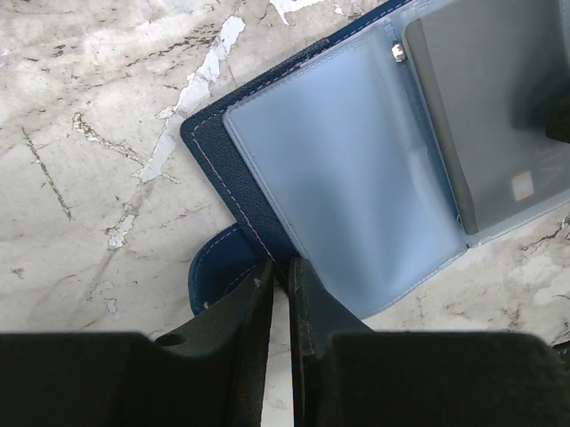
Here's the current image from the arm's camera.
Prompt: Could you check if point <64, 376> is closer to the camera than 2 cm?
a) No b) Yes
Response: a

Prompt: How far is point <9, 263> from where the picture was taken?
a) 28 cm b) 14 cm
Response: b

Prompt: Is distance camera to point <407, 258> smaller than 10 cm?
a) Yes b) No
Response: b

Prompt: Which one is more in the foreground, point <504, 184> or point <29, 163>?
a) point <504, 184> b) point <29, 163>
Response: b

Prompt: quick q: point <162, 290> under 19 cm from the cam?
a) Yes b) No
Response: a

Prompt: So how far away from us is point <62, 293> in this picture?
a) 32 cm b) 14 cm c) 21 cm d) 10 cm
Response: b

